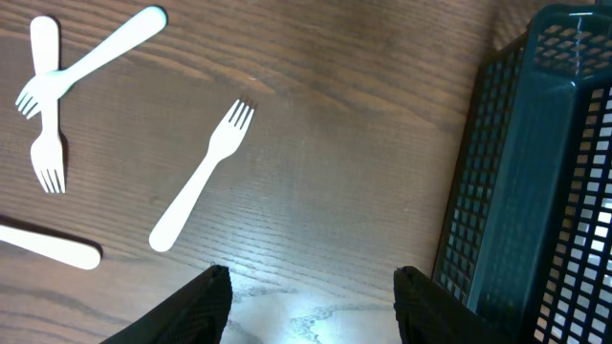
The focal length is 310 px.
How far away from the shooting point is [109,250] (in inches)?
11.61

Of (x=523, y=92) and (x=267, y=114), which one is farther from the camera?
(x=267, y=114)

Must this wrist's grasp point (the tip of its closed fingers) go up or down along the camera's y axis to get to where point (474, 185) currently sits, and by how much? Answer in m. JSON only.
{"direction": "up", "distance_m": 0.022}

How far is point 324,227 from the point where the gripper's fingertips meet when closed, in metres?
0.210

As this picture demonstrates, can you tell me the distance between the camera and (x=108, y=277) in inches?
11.67

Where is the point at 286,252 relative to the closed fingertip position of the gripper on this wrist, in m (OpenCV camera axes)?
(-0.020, 0.045, 0.208)

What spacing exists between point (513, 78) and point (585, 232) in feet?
0.522

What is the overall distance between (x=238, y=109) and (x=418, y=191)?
19.1 centimetres

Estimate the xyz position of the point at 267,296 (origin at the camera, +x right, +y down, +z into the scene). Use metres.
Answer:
(-0.040, 0.122, 0.305)

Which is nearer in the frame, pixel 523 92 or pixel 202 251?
pixel 523 92

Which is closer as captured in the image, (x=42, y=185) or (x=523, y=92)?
(x=523, y=92)

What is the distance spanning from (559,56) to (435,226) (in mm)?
185

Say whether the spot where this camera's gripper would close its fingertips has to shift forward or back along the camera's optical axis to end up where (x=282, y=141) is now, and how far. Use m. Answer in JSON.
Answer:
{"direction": "forward", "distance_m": 0.202}

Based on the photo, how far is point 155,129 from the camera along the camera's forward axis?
11.44 inches

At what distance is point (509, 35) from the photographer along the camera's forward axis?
0.991 ft

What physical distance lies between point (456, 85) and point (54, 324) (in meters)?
0.454

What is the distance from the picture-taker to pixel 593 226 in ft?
0.871

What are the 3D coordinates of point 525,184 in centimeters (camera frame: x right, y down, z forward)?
(21.4, 1.2, 30.3)

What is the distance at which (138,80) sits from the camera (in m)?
0.288

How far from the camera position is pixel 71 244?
0.289 meters

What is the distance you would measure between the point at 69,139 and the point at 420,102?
33.5cm

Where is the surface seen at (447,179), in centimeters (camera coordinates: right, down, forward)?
(13.8, 0.6, 30.7)

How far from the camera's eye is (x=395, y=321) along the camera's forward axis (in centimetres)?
31.3

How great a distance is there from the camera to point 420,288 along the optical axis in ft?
0.252

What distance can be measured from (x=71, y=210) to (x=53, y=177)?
0.114ft
